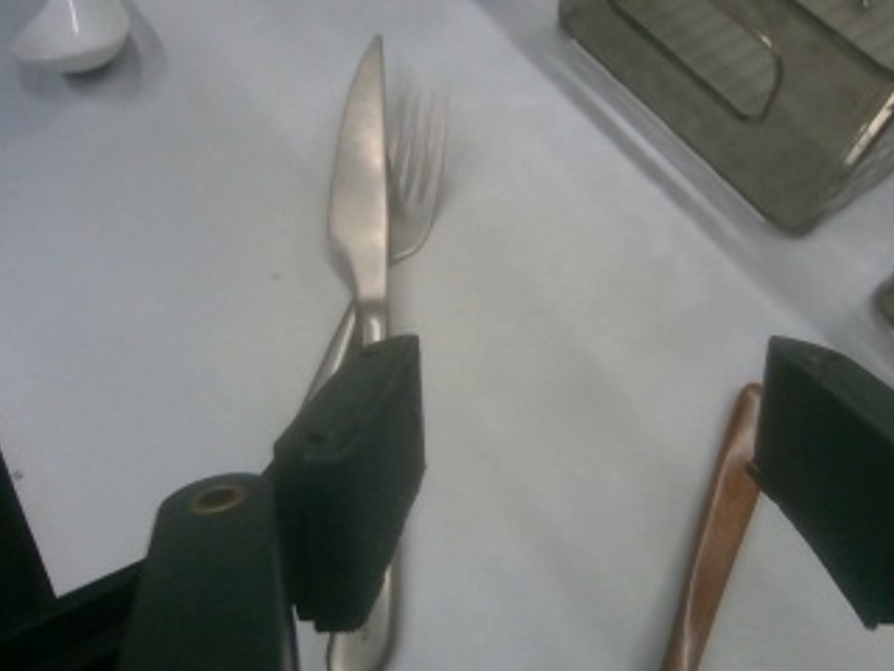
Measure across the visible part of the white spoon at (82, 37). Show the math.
Real size: about 4.4 cm
Edges: (15, 37), (127, 37)
Apparent size = 127 - 15 = 112 px
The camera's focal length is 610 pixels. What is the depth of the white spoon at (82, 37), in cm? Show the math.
Depth = focal length * real size / apparent size = 610 * 4.4 / 112 = 24.0 cm
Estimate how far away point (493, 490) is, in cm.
18.8
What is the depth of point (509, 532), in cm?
18.3
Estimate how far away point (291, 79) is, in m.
0.26
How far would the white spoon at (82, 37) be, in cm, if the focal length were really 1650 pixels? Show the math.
Depth = focal length * real size / apparent size = 1650 * 4.4 / 112 = 64.8 cm
